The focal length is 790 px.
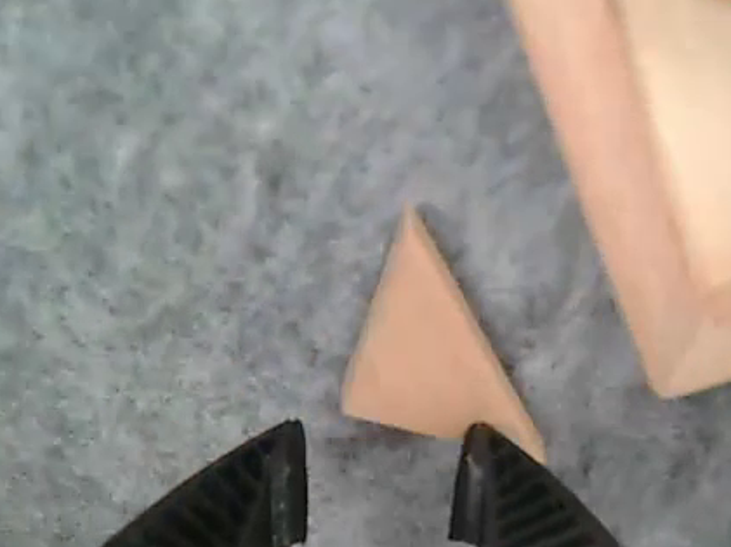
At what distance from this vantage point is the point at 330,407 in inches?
5.33

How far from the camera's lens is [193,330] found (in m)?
0.129

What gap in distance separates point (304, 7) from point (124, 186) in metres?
0.038

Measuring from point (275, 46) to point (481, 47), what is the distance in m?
0.028

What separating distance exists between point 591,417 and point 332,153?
0.064 metres

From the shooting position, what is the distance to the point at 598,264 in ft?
0.411

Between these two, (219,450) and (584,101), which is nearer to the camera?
(584,101)

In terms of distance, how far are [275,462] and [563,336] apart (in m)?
0.052

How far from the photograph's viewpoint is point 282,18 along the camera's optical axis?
0.110 meters

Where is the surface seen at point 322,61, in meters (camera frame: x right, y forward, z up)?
(-0.006, 0.112, 0.029)

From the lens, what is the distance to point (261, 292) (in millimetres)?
126

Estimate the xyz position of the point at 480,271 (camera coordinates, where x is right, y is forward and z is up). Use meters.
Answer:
(0.018, 0.125, 0.000)

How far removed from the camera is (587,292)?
0.127 metres

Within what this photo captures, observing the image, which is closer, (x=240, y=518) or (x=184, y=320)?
(x=240, y=518)

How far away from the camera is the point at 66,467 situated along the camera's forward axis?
0.463 ft

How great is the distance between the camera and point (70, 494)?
14.4 centimetres

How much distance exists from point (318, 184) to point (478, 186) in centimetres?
2.4

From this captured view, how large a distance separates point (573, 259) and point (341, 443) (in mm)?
51

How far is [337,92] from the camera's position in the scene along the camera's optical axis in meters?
0.114

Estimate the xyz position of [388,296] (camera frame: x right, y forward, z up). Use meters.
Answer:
(0.004, 0.122, -0.004)
